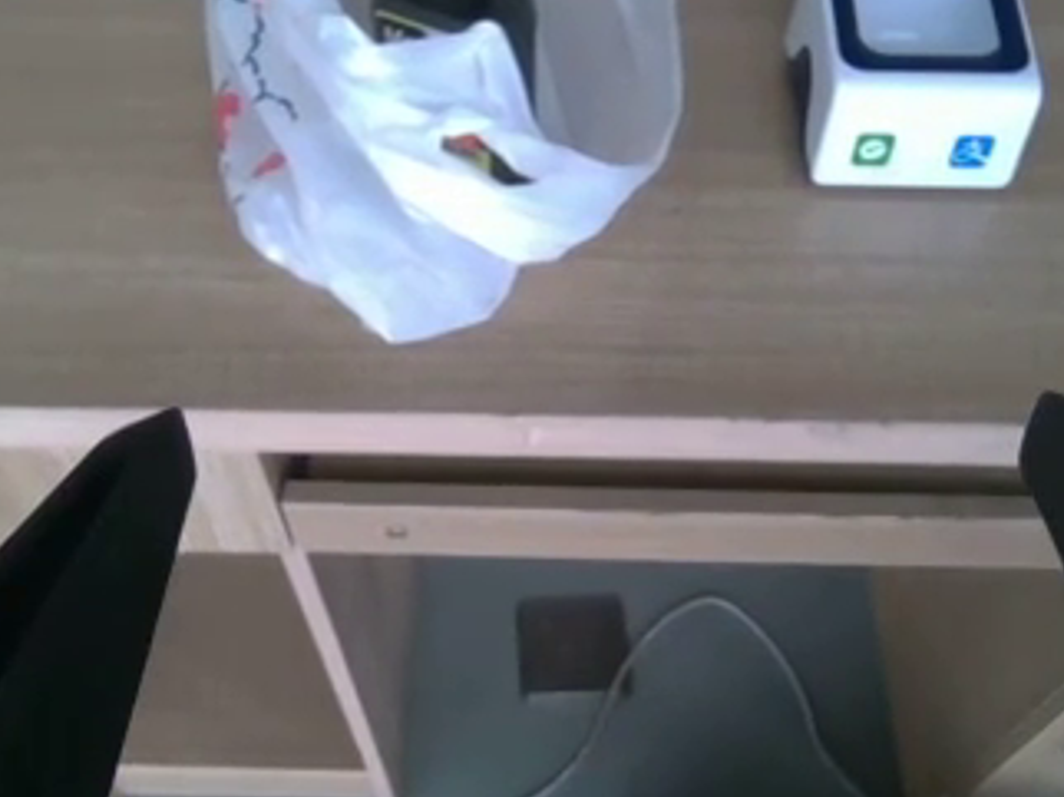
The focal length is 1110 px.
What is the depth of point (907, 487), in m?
0.534
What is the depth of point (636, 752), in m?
1.061
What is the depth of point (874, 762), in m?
1.050
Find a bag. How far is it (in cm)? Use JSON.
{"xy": [381, 133], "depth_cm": 36.4}
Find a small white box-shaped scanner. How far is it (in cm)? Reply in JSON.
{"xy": [916, 84], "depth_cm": 46.3}
